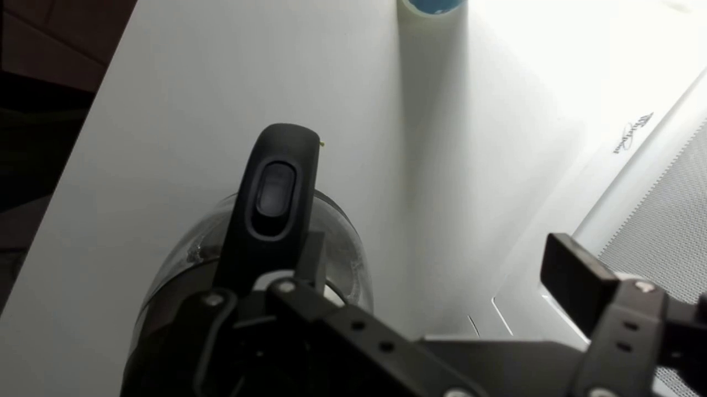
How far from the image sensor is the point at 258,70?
0.363m

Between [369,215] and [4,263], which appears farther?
[4,263]

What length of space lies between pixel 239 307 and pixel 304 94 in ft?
0.946

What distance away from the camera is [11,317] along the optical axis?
1.336ft

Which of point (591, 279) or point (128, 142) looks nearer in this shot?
point (591, 279)

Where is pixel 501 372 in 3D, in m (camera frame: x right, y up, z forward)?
(0.030, -0.036, 0.085)

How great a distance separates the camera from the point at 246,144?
37.8 cm

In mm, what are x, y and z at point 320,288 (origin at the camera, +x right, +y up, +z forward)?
(-12, -29, 135)

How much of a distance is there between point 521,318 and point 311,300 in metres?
0.297

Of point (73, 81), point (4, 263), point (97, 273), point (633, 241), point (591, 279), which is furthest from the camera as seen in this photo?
point (4, 263)

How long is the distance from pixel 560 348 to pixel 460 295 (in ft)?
1.145

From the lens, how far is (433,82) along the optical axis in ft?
1.228

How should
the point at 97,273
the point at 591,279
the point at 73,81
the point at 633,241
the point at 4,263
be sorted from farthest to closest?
the point at 4,263, the point at 73,81, the point at 97,273, the point at 633,241, the point at 591,279

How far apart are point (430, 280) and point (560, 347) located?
1.099 feet

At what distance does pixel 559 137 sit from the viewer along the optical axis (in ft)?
1.290

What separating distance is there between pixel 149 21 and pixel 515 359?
1.256 ft

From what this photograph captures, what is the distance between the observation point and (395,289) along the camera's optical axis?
0.424 meters

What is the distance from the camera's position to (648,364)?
78mm

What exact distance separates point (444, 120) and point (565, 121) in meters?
0.118

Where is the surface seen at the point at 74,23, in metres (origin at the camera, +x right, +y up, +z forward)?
(-0.700, 0.439, 1.008)

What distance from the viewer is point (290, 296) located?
0.360 feet

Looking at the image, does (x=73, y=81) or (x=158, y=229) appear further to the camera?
(x=73, y=81)

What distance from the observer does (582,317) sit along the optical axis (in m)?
0.133
